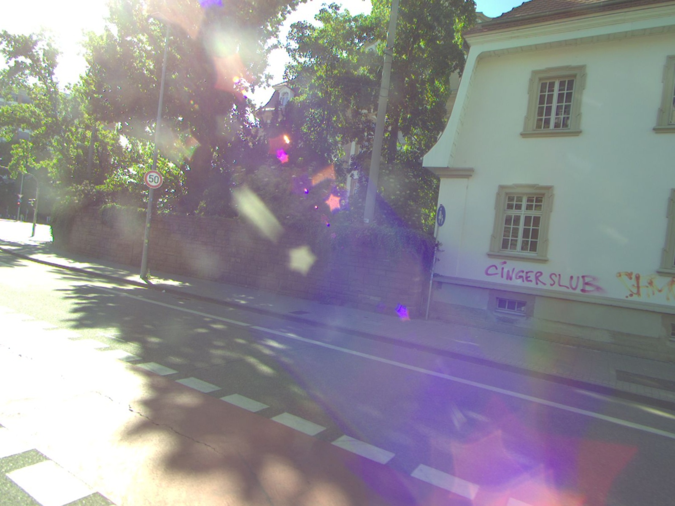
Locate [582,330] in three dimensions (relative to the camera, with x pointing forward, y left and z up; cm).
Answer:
(1018, -612, -186)

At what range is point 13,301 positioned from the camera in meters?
8.02

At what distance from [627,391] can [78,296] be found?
36.5 ft

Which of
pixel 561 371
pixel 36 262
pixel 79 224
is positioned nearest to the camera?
pixel 561 371

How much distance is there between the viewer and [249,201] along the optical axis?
14.9 m

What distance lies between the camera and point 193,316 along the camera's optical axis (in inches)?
349

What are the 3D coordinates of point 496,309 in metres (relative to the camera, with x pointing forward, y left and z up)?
(11.39, -4.43, -1.52)

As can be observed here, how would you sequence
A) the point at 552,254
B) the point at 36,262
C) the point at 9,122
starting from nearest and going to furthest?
the point at 552,254 < the point at 36,262 < the point at 9,122

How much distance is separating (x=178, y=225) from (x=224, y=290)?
4.91m

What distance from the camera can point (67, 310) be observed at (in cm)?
777

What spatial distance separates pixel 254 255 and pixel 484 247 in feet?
25.8

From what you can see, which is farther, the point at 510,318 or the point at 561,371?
the point at 510,318

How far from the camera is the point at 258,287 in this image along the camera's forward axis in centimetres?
1481

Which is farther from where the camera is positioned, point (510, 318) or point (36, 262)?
point (36, 262)

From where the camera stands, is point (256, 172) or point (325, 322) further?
point (256, 172)

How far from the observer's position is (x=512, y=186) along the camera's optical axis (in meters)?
11.4

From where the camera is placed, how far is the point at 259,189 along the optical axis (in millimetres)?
15072

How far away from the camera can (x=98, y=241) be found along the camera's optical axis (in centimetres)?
2036

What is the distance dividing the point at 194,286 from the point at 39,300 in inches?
225

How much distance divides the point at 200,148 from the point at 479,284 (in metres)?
15.2

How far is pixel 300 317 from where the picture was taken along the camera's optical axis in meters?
10.2

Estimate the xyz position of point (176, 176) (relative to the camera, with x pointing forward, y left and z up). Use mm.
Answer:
(21137, 8044, 3648)

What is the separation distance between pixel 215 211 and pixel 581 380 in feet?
47.3
